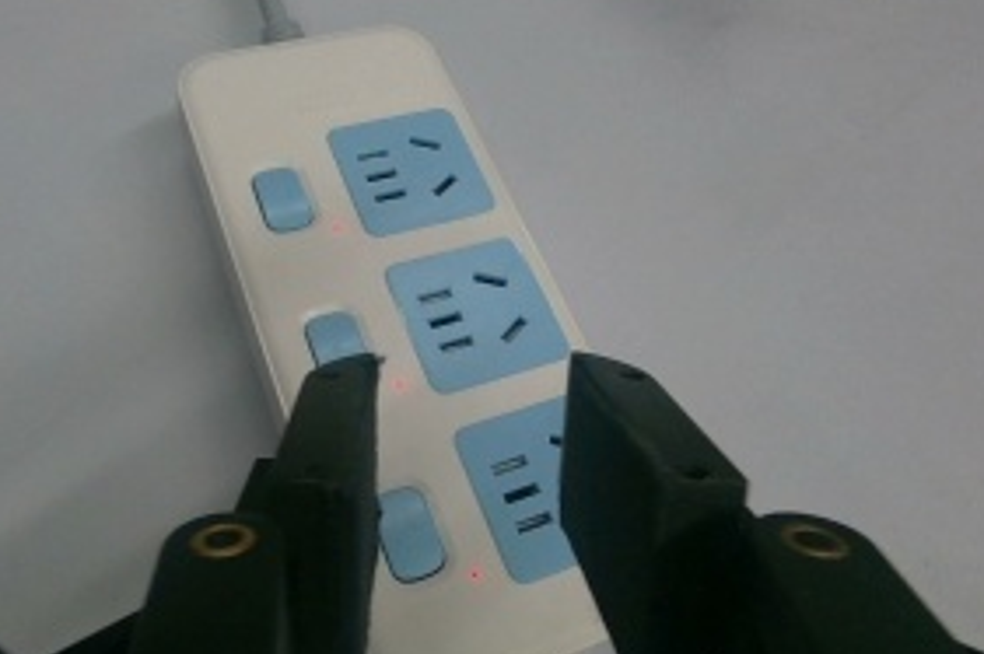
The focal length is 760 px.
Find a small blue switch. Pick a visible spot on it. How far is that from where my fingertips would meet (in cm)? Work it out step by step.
Where the fingertips would meet: pixel (467, 418), depth ≈ 11.4 cm
Small blue switch: pixel (411, 533), depth ≈ 15.0 cm
Ahead = object depth - fingertip depth = 15.0 - 11.4 = 3.6 cm
Right of the fingertips ≈ -0.8 cm
Down from the fingertips ≈ 2.5 cm
Distance = sqrt(ahead^2 + right^2 + down^2) = sqrt(3.6^2 + (-0.8)^2 + 2.5^2) = 4.5 cm
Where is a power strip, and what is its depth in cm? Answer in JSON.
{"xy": [383, 260], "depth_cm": 17.6}
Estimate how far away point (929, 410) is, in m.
0.216
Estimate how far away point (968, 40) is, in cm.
28.7
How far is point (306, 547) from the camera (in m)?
0.076
